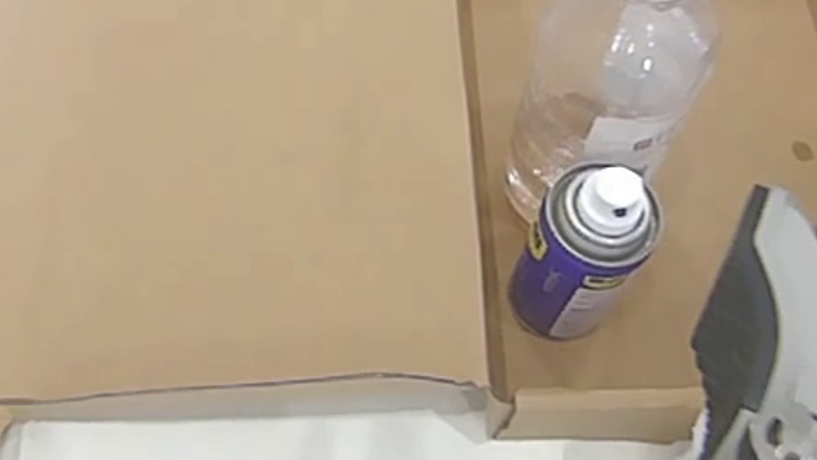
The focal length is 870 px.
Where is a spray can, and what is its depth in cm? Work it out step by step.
Pixel: (592, 237)
Opposite edges: (532, 225), (631, 274)
Size in pixels = √((631 - 532)² + (274 - 225)²) = 110 px
Actual size ≈ 4.0 cm
Depth = focal length · actual size / size in pixels = 870 · 4.0 / 110 = 31.6 cm
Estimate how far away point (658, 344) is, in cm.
39.3
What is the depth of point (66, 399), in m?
0.34
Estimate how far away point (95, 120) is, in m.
0.45
